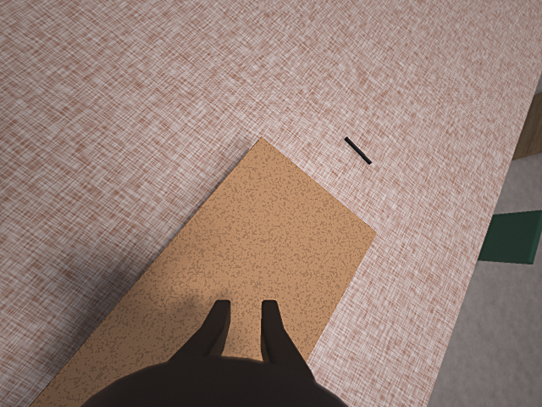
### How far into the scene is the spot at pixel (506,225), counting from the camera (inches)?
Approximately 53.4 in.

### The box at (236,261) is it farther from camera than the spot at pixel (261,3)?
No.

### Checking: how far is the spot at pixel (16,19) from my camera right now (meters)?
It's about 0.191 m away.

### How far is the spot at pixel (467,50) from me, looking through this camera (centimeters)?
I'd estimate 34.1 cm.

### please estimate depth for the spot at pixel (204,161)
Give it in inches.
That's 8.4 in.

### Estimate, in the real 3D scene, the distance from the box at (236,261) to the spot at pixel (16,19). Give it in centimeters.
About 28.1 cm, straight-line.

